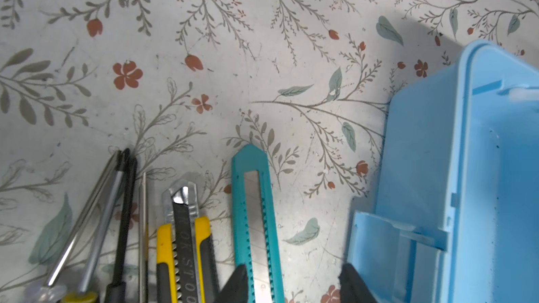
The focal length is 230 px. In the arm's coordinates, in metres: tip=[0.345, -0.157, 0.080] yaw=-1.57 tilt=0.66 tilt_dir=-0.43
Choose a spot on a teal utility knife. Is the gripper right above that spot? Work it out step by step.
Teal utility knife: pixel (253, 196)
Where the gripper would land: (262, 242)
Error right in the image ≈ -0.006 m
Error up in the image ≈ 0.027 m
Image right, in the arm's axes = (cos(yaw), sin(yaw)) = (cos(-1.57), sin(-1.57)) = (0.001, -1.000)
Image up, in the arm's axes = (-sin(yaw), cos(yaw)) = (1.000, 0.001)
Move = error right × image right + error up × image up = -0.006 × (0.001, -1.000) + 0.027 × (1.000, 0.001) = (0.027, 0.006) m
New position = tip + move = (0.345, -0.157) + (0.027, 0.006) = (0.372, -0.151) m
Distance to move = √(0.027² + 0.006²) = 0.028 m
Lined up (within 0.02 m)? 0.028 ≥ 0.02, so no
